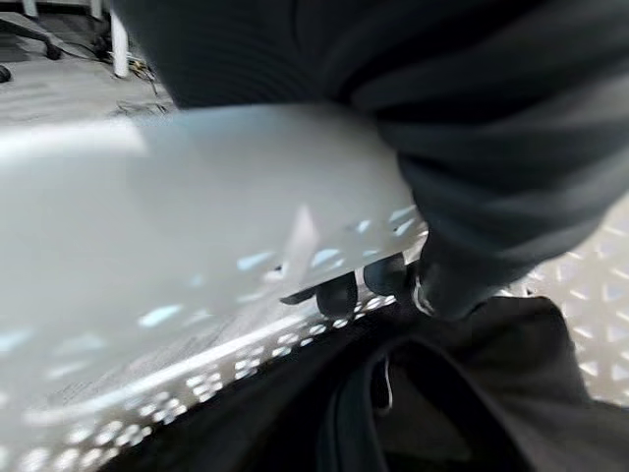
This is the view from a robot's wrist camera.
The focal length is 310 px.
Q1. Need depth of the point at (297,371) from the camera. Give it in mm.
A1. roughly 128 mm

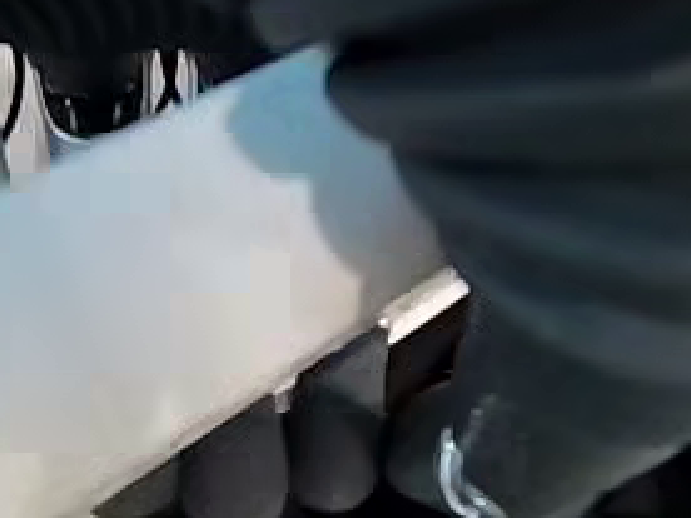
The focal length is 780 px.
Q2. Need depth of the point at (409,261) from the camera. Give it in mm.
A2. roughly 89 mm

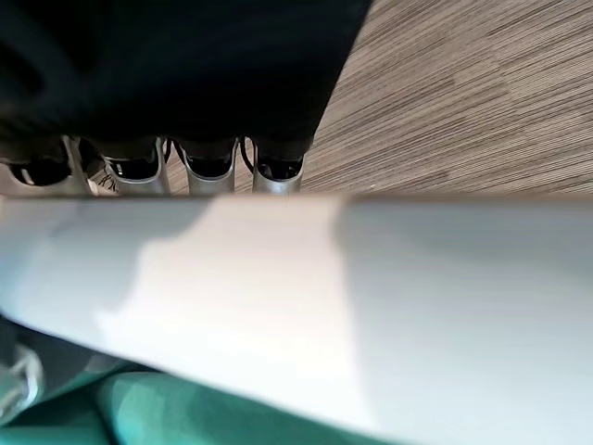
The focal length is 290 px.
Q3. Need depth of the point at (382,93) from the camera. Give it in mm.
A3. roughly 682 mm

